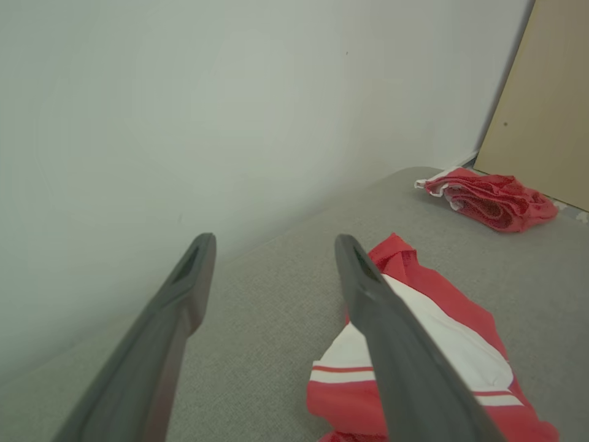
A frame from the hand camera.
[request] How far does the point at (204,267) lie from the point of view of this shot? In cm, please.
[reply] Close to 9.1 centimeters.
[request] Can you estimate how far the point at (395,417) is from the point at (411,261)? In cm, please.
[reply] ~27.0 centimeters
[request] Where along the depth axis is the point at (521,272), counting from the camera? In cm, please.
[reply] Looks like 38.4 centimeters.
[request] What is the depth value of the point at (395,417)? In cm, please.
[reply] 6.7 centimeters from the camera.
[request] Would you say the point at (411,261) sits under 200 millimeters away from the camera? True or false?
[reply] false
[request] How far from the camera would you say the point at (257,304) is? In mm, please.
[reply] 330 millimeters or so.
